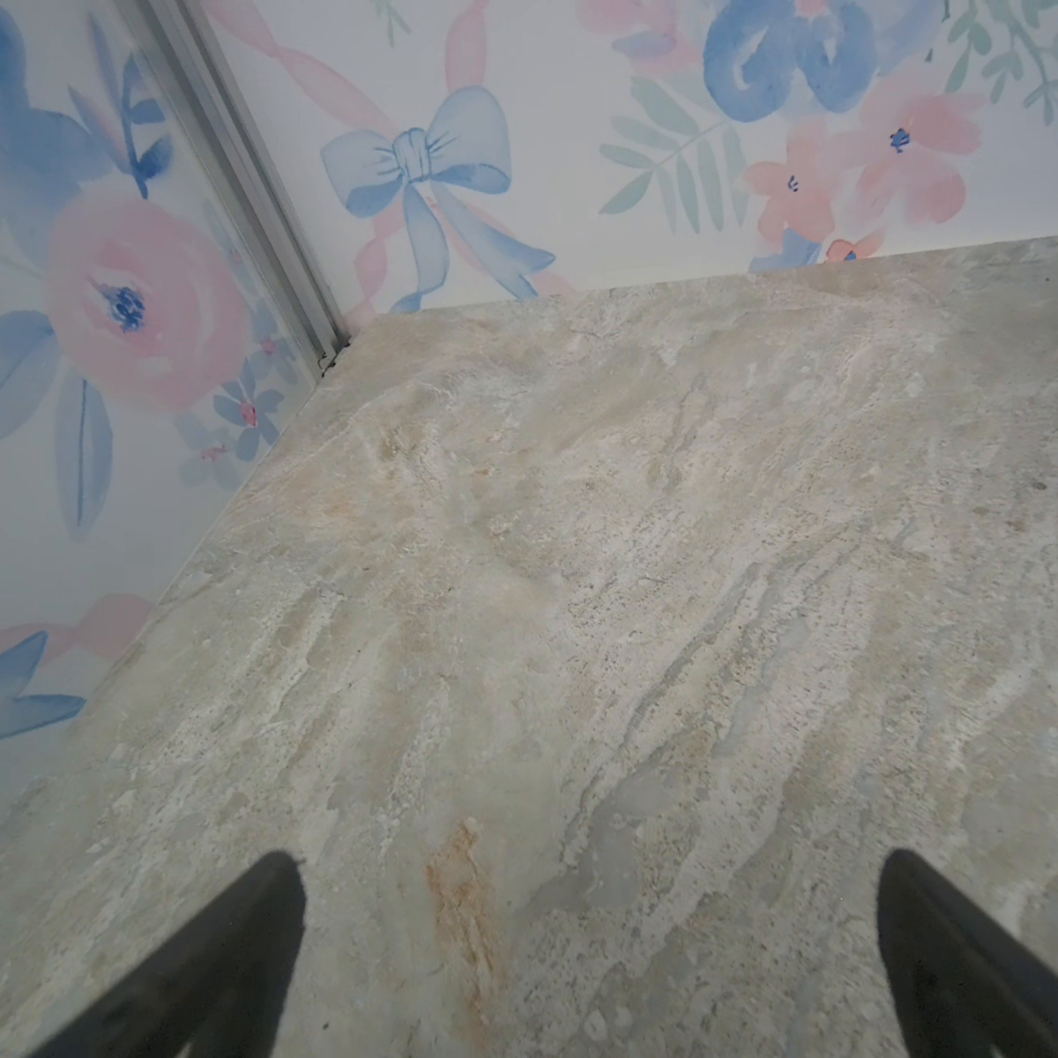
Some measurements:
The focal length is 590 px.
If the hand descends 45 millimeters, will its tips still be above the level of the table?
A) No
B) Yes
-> B
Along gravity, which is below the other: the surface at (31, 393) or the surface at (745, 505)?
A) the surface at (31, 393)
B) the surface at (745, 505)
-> B
